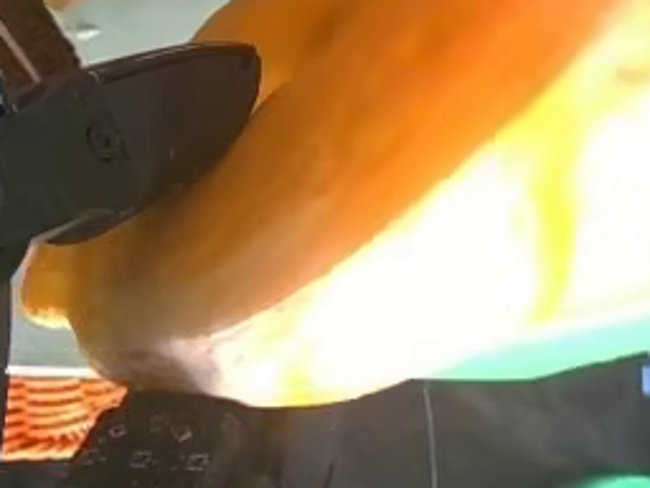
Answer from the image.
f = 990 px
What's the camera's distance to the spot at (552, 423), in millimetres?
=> The depth is 1066 millimetres.
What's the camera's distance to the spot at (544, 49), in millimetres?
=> The depth is 107 millimetres.
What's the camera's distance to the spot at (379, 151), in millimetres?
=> The depth is 106 millimetres.
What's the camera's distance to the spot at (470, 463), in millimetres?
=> The depth is 1025 millimetres.
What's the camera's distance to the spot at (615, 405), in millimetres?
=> The depth is 1103 millimetres.
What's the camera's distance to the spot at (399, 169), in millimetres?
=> The depth is 105 millimetres.
